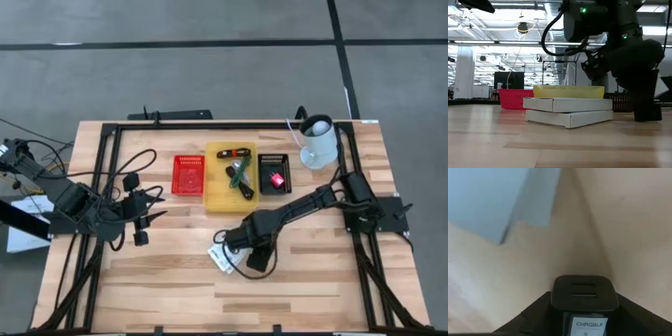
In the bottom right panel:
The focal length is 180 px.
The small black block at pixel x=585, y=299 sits 8 centimetres from the camera.
